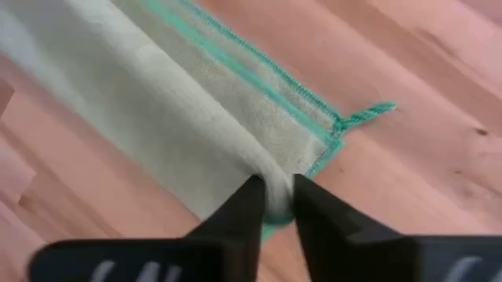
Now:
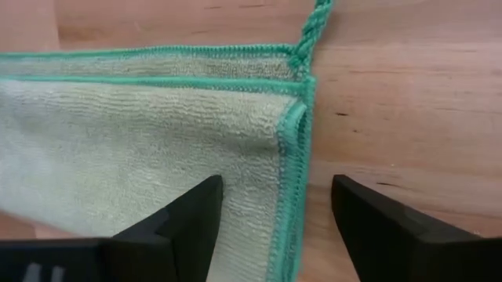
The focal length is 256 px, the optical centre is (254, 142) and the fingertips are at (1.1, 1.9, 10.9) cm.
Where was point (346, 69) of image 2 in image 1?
[359, 148]
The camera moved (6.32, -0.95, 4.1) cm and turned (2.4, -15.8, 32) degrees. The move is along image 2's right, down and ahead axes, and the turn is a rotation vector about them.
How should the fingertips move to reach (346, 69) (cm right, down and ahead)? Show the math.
In image 1: (359, 148)
Lens distortion: small
Corrected for the turn = (359, 148) rotated by (-2.4, 15.8, -32) degrees = (437, 73)
Parallax in x = 437 − 346 = 91 px
Pixels from centre = 437 − 254 = 183 px
Depth = (focal length × move right − pixels from centre × move ahead) ÷ parallax = (256 × 6.32 − 183 × 4.1) ÷ 91 = (1617.92 − 750.3) ÷ 91 = 867.62 ÷ 91 = 9.5 cm
Right of the camera = (x − centre x) × depth ÷ focal length = (346 − 254) × 9.5 ÷ 256 = 3.4 cm
Down from the camera = (y − centre y) × depth ÷ focal length = (69 − 142) × 9.5 ÷ 256 = -2.7 cm
Offset = (right, down, depth) − fingertips = (3.4, -2.7, 9.5) − (1.1, 1.9, 10.9) = (2.3, -4.6, -1.4) cm
Would closing now pinch that exact spot? no
